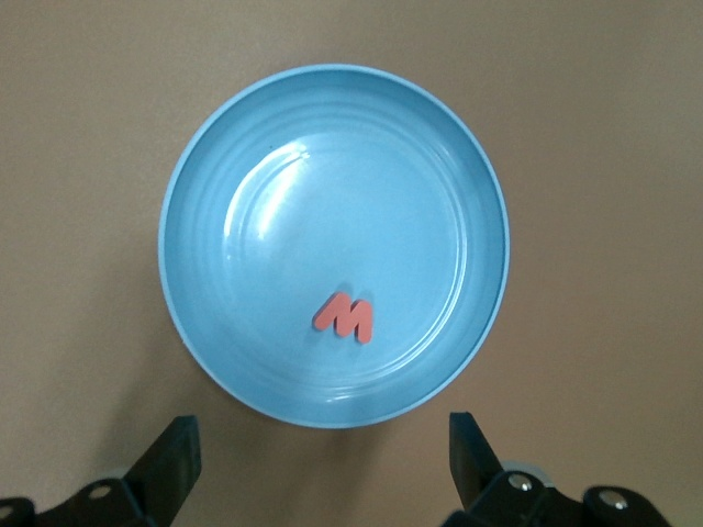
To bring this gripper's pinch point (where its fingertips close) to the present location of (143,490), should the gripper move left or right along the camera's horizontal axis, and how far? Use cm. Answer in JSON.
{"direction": "left", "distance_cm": 4.5}

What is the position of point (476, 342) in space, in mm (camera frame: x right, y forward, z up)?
(74, 258, -47)

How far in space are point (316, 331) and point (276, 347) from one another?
0.025 meters

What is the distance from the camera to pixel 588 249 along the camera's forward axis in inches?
12.25

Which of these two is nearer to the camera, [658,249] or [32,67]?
[32,67]

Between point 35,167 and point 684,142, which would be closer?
point 35,167

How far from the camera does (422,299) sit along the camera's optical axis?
0.881ft

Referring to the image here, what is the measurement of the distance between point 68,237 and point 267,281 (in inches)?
4.08

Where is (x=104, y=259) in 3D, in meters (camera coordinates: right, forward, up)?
(-0.131, 0.222, 0.003)

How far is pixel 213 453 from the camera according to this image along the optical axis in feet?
0.792

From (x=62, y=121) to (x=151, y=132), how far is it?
1.64 inches

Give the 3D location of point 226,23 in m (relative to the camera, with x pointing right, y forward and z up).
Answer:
(-0.071, 0.235, 0.135)

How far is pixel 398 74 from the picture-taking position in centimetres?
26.5

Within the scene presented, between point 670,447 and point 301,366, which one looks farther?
point 670,447

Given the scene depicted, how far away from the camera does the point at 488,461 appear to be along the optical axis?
0.378 feet

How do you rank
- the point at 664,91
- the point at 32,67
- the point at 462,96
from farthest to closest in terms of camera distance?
1. the point at 664,91
2. the point at 462,96
3. the point at 32,67

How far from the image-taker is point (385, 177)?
25.9cm

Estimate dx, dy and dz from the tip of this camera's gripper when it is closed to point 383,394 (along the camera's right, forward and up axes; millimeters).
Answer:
(29, 89, -17)

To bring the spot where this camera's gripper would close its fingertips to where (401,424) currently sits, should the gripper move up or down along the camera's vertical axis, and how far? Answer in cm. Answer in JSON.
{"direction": "down", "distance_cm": 4.3}

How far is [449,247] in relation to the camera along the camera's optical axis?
272mm

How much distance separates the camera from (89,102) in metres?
0.217

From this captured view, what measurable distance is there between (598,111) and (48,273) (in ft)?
1.206

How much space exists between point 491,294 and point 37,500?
10.72 inches

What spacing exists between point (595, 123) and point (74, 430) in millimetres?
387

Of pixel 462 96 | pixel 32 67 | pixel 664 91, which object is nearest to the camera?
pixel 32 67

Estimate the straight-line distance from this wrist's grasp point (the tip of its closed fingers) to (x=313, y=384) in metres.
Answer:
0.084

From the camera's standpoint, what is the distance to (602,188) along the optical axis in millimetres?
313
